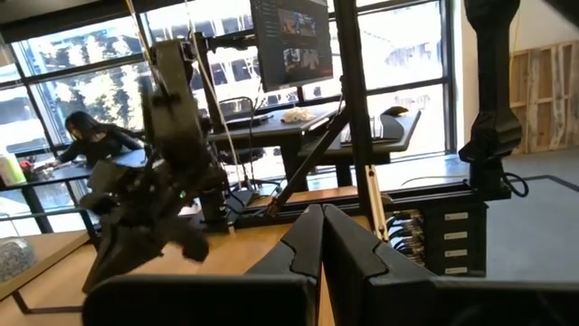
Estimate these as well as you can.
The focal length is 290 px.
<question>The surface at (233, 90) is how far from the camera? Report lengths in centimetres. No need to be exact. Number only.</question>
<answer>339</answer>
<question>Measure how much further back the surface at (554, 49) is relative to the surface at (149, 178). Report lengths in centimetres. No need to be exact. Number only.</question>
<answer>251</answer>
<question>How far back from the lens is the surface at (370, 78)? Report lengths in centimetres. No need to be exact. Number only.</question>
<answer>332</answer>
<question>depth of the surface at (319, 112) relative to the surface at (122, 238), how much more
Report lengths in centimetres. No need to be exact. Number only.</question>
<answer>96</answer>
